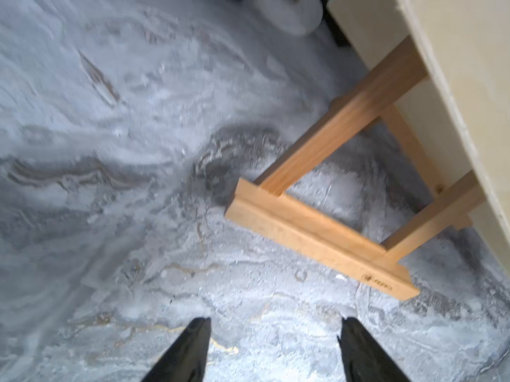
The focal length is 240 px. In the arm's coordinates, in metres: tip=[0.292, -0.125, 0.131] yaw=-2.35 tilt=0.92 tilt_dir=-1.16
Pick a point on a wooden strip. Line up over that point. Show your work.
Wooden strip: pixel (330, 139)
Spot straight below the gripper: (213, 314)
Offset right in the image ≈ 0.042 m
Offset up in the image ≈ 0.104 m
Image right, in the arm's axes = (cos(yaw), sin(yaw)) = (cos(-2.35), sin(-2.35)) = (-0.703, -0.711)
Image up, in the arm's axes = (-sin(yaw), cos(yaw)) = (0.711, -0.703)
Move = offset right × image right + offset up × image up = 0.042 × (-0.703, -0.711) + 0.104 × (0.711, -0.703) = (0.044, -0.103) m
New position = tip + move = (0.292, -0.125) + (0.044, -0.103) = (0.336, -0.228) m
Length of the move = √(0.044² + (-0.103)²) = 0.112 m
Lined up before moving (within 0.02 m)? 0.112 ≥ 0.02, so no
